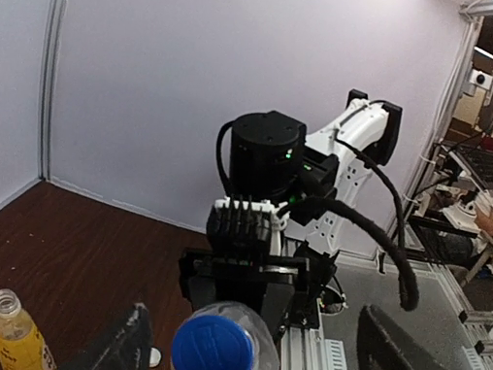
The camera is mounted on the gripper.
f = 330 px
Q1. If something struck the yellow bottle near column 25, row 357 on its left as seen in the photo, would the yellow bottle near column 25, row 357 move toward the edge or the middle of the frame?
A1. the middle

Q2. If the camera fired its flash, would the yellow bottle near column 25, row 357 catch less of that light than the blue cap near column 213, row 348?
A2. yes

Q3. Would moving the yellow bottle near column 25, row 357 a bit to the left, as the camera sees it, bring it sideways closer to the blue cap near column 213, row 348?
A3. no

